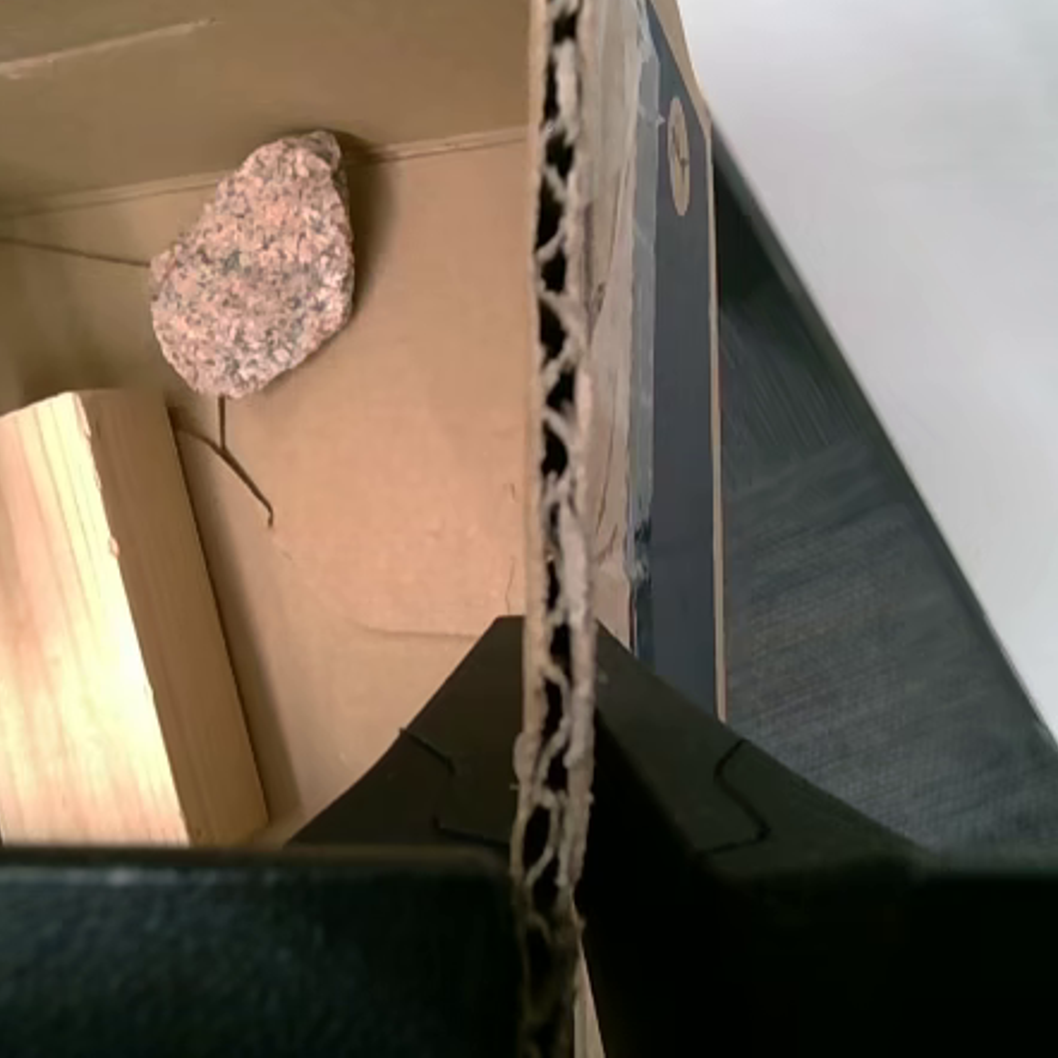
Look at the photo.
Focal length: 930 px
**Question:** Any idea how wide the rock is?
**Answer:** 4.2 centimeters

**Question:** Check the length of the rock.
**Answer:** 6.2 centimeters

**Question:** Can you tell how far the rock is from the camera?
**Answer:** 23.0 centimeters

